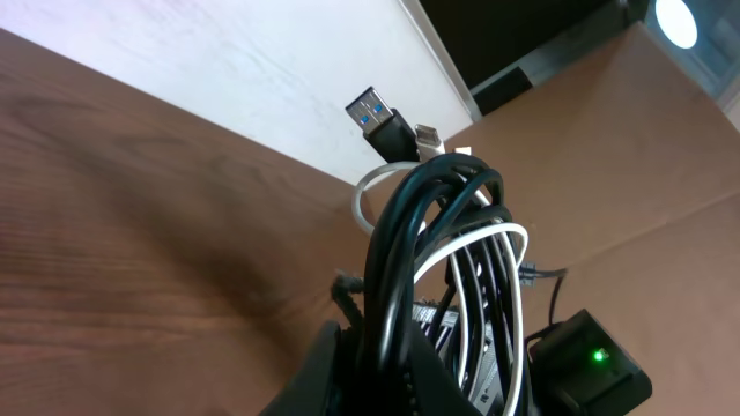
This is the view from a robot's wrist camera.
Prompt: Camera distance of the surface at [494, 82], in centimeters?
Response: 96.3cm

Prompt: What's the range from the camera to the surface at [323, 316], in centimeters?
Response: 64.3cm

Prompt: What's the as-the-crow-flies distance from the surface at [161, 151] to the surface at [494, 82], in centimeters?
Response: 79.3cm

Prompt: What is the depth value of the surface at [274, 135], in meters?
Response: 0.724m

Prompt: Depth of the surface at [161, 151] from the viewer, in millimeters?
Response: 505mm

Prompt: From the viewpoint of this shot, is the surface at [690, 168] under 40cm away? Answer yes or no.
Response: No

